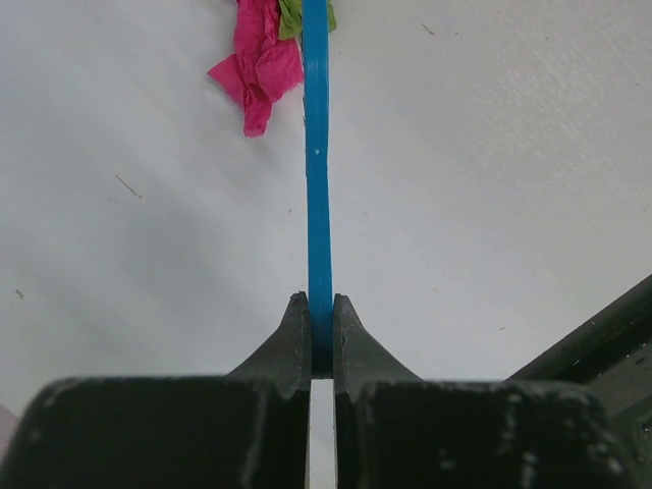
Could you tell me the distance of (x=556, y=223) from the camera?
0.28m

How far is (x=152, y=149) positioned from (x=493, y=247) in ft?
0.86

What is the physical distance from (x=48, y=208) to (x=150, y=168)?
93 mm

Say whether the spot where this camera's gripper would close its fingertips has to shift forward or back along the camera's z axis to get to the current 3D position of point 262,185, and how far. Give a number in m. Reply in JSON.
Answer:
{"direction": "forward", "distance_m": 0.143}

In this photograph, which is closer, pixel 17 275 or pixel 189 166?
pixel 189 166

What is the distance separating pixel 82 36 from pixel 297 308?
0.28 meters

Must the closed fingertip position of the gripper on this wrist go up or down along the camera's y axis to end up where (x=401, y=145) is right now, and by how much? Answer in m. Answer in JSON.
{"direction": "up", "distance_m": 0.089}

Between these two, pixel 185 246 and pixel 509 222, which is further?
pixel 185 246

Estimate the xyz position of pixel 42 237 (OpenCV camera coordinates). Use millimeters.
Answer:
(-231, -8, 316)

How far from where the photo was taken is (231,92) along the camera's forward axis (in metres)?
0.27

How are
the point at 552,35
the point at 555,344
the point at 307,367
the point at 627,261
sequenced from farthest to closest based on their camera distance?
the point at 555,344
the point at 627,261
the point at 552,35
the point at 307,367

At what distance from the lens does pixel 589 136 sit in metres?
0.27

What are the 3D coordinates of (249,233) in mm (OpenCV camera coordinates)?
(-61, -11, 303)

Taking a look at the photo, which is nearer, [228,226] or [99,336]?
[228,226]

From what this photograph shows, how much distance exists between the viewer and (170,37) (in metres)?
0.27

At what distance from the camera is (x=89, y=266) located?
1.049ft

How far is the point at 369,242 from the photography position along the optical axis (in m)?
0.30

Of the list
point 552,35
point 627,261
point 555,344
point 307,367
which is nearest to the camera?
point 307,367

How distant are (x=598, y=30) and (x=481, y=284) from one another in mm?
183

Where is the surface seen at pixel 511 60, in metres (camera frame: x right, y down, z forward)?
(0.120, -0.123, 0.259)

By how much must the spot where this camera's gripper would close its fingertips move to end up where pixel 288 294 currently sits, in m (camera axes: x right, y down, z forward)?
(-0.030, 0.019, 0.165)

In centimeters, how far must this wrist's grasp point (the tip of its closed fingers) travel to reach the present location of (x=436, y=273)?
17.2

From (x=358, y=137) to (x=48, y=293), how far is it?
0.935 feet

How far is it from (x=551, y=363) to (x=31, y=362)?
17.54 inches

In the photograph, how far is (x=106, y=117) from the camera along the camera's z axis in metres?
0.29

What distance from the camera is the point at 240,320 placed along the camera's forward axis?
0.32 m

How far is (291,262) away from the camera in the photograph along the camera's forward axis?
30.7 centimetres
